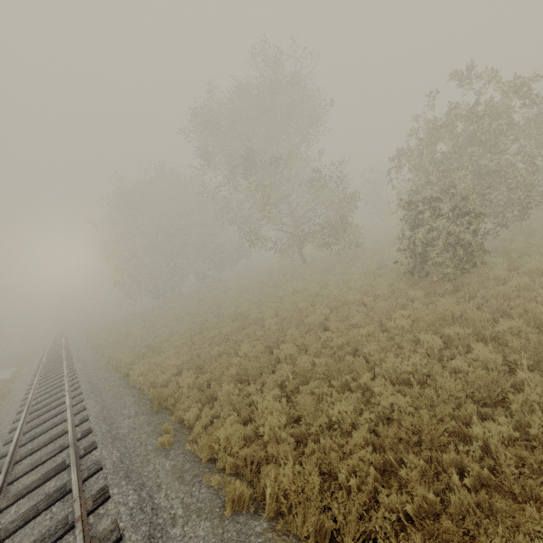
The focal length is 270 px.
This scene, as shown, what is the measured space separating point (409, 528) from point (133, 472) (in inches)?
216

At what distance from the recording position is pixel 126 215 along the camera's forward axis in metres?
34.5

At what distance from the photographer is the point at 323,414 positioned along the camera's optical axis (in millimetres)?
5641

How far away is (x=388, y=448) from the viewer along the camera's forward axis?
14.9ft

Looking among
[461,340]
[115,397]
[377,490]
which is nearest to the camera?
[377,490]

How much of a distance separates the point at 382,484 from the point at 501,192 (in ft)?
38.5

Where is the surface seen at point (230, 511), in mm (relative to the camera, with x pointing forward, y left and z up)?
(4227, 641, -3731)

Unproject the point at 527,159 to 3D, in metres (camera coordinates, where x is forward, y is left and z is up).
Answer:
(10.84, -10.21, 4.45)

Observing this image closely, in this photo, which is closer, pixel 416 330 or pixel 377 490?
pixel 377 490

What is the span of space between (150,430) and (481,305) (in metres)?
10.2

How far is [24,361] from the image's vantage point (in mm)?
31578

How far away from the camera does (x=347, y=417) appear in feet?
19.3

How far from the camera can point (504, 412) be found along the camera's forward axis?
4.56 meters

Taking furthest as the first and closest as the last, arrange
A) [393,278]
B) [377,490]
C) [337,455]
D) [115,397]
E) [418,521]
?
[393,278] > [115,397] > [337,455] > [377,490] > [418,521]

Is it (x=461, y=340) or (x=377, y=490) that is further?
(x=461, y=340)

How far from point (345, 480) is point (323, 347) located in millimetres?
5103

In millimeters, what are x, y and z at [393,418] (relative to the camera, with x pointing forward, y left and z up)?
(5508, -2470, -2986)

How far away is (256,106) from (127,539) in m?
23.9

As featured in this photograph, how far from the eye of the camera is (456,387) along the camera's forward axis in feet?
17.0

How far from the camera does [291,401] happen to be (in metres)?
7.23

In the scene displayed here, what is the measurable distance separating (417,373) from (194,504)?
5.19 meters

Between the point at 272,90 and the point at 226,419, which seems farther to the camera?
the point at 272,90

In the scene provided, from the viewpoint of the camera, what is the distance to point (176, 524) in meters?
4.37
